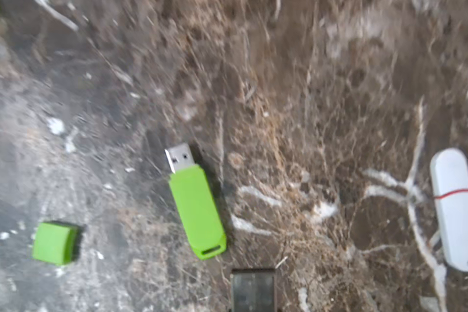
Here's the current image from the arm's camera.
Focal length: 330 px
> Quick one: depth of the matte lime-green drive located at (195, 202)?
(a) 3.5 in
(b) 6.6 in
(b)
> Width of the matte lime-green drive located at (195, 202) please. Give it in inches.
0.7 in.
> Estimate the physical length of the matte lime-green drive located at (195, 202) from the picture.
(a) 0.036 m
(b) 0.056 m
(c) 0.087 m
(b)
